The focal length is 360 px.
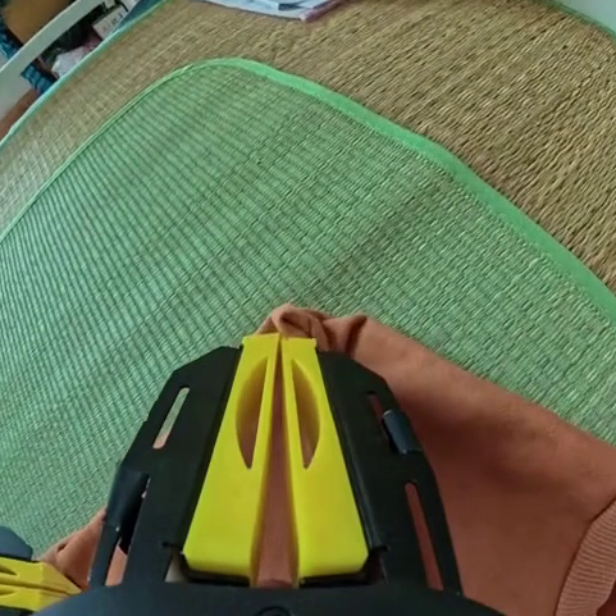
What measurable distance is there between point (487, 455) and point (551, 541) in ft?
0.212

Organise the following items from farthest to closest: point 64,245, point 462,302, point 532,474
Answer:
point 64,245 → point 462,302 → point 532,474

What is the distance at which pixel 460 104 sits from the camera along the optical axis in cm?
26.0

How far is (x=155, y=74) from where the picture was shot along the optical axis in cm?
41.1

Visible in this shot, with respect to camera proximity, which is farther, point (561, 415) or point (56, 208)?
point (56, 208)

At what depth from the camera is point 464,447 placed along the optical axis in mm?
173

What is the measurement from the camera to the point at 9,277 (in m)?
0.357

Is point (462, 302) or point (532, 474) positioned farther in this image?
point (462, 302)

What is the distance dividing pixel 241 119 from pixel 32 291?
0.958 ft

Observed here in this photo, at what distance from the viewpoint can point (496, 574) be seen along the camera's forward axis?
14.6cm

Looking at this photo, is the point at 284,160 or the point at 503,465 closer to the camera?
the point at 503,465

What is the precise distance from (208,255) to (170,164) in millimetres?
128

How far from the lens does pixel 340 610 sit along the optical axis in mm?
43

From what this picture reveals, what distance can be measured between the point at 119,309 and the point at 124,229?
85mm

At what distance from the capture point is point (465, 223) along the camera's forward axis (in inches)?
8.89

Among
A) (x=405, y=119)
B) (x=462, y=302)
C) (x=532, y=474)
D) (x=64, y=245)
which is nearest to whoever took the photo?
(x=532, y=474)

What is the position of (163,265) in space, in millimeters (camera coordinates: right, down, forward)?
(-121, -37, 286)

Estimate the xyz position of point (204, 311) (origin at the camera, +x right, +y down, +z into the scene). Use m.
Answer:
(-0.077, 0.002, 0.259)

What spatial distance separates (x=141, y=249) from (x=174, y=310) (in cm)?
8.0

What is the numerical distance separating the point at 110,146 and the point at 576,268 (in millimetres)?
479

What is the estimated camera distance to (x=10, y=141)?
518 millimetres

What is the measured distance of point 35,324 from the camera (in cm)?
31.4

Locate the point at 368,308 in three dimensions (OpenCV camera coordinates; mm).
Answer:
(38, 0, 225)
